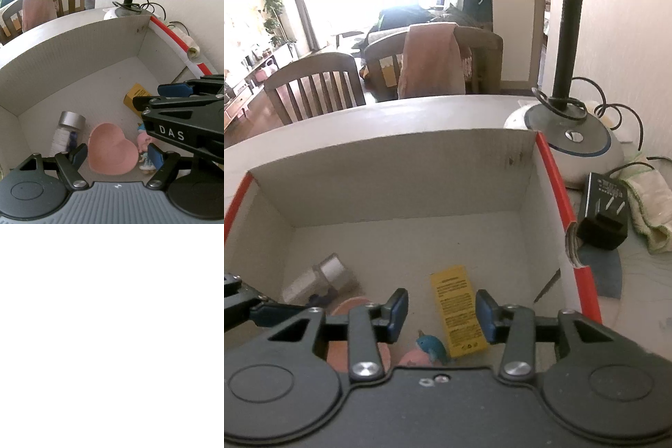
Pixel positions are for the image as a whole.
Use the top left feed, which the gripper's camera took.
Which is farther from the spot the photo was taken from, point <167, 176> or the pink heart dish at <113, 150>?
the pink heart dish at <113, 150>
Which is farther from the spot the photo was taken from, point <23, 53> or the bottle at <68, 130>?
the bottle at <68, 130>
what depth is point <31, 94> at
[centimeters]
17.2 cm
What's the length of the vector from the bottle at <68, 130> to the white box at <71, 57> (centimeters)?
10.2 cm
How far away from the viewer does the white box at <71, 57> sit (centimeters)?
16.6 cm
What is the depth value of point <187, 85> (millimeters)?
123 mm
